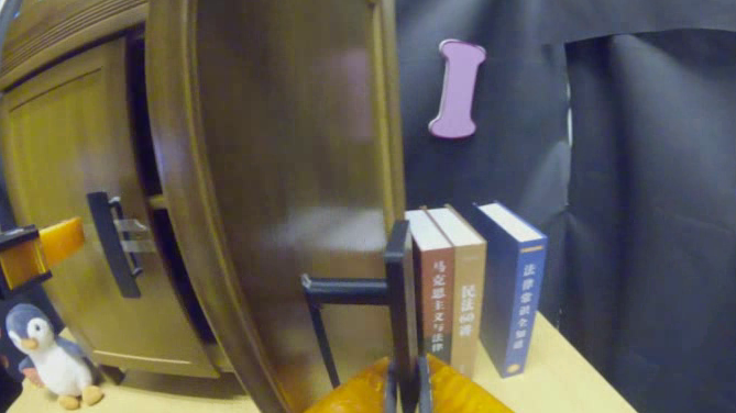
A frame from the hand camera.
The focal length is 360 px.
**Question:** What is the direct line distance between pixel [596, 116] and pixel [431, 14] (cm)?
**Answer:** Looks like 55.0 cm.

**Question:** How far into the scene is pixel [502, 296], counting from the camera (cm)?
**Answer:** It's 45.1 cm away.

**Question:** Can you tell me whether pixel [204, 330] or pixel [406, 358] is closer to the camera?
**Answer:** The nearer one is pixel [406, 358].

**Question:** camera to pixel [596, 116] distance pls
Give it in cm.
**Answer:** Pixel [596, 116] sits about 72.4 cm away.

